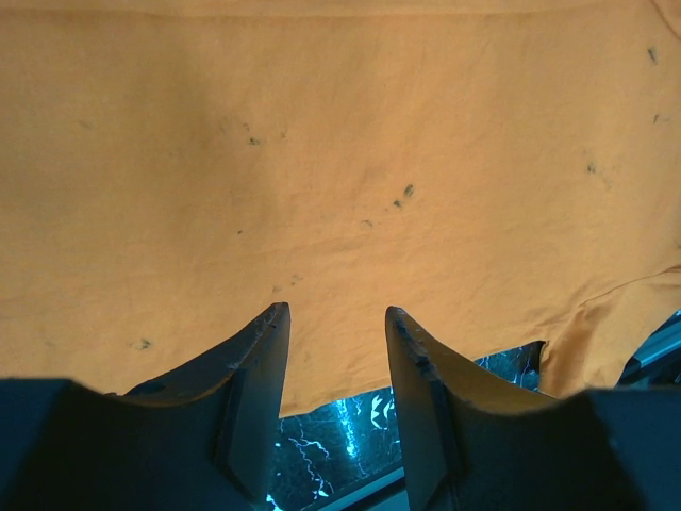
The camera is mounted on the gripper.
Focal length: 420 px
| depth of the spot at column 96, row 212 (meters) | 0.186 |
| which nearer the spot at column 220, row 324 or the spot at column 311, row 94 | spot at column 311, row 94 |
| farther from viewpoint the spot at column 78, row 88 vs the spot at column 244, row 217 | spot at column 244, row 217 |
